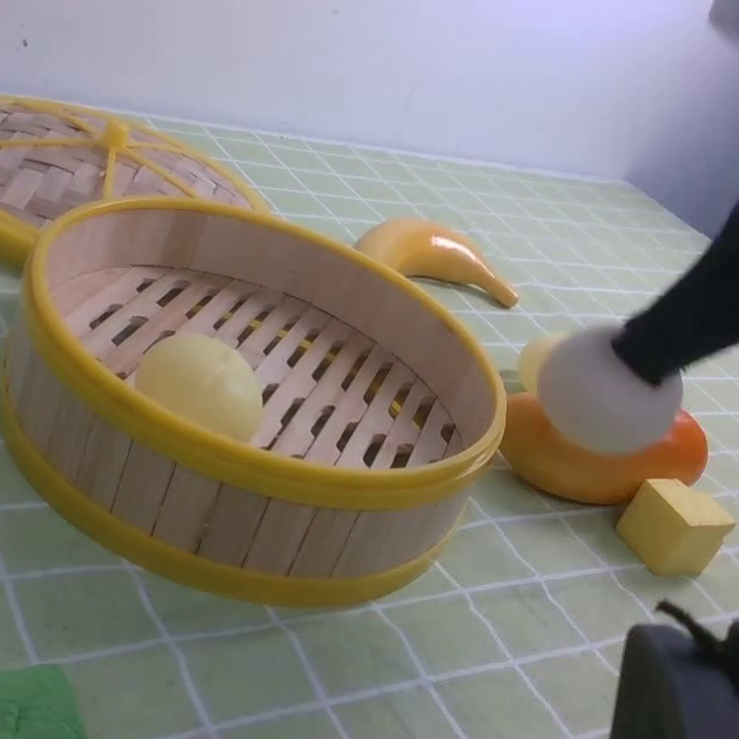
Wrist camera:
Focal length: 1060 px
- Do you know how wide the steamer basket at column 301, row 518 is?
[A] 10.2 cm
[B] 5.4 cm
[C] 19.2 cm
- [C] 19.2 cm
